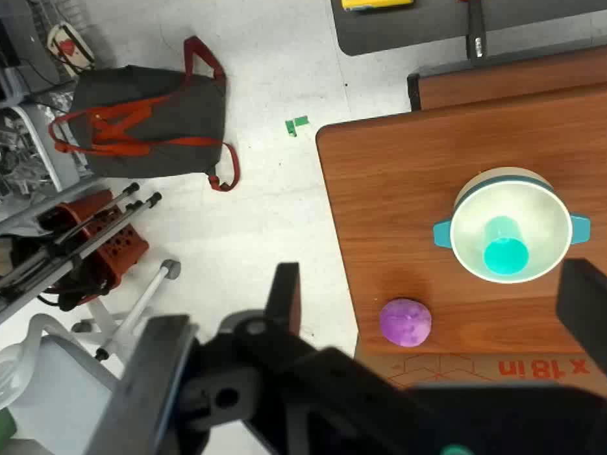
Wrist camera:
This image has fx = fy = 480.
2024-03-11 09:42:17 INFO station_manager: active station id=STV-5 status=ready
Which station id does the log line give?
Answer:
The id is STV-5.
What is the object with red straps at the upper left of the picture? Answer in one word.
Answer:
Bag
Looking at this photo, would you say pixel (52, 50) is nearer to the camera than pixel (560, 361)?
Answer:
No.
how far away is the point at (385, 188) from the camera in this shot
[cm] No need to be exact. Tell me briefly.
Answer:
59 centimetres, roughly.
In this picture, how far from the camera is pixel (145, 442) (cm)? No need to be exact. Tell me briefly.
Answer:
Close to 8 centimetres.
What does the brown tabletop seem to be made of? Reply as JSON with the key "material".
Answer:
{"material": "wood"}
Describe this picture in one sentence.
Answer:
A robot's or hand-held gripper is seen from above near a brown wood-look table holding a white pot with a teal cup in it and a round purple object, with a dark grey bag with red straps and other clutter on the pale floor to the left.
